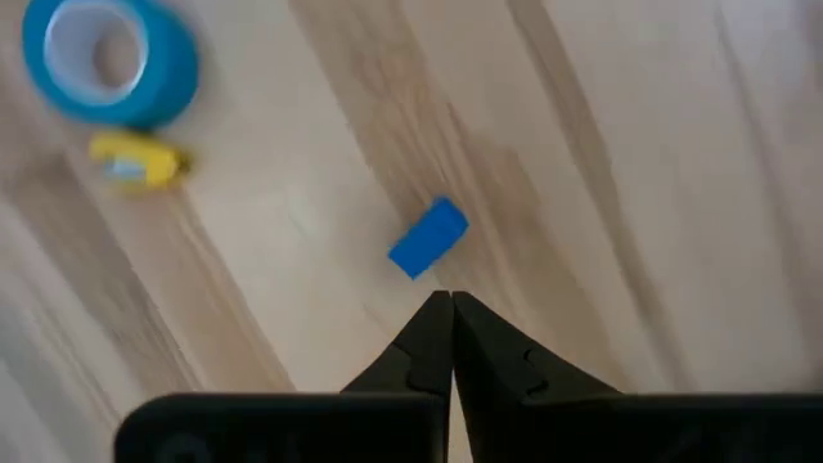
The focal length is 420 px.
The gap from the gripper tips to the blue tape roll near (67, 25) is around 19.8 centimetres.
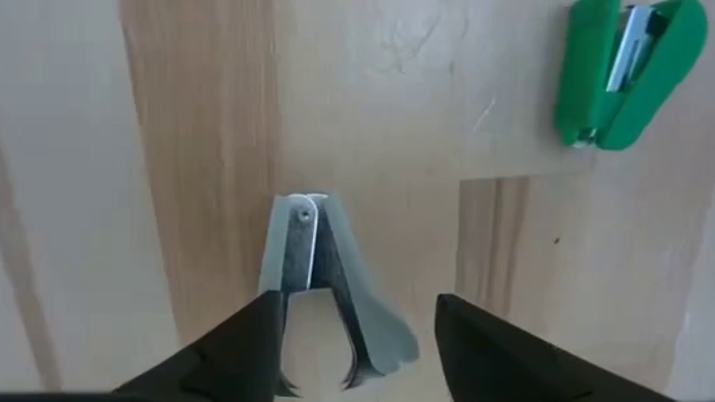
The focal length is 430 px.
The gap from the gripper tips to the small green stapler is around 9.6 centimetres.
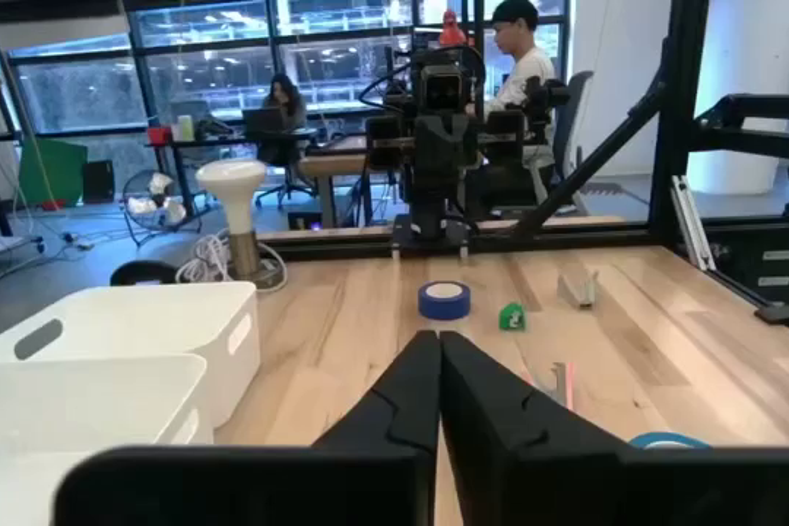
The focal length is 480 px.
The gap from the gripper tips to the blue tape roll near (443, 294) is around 45.0 centimetres.
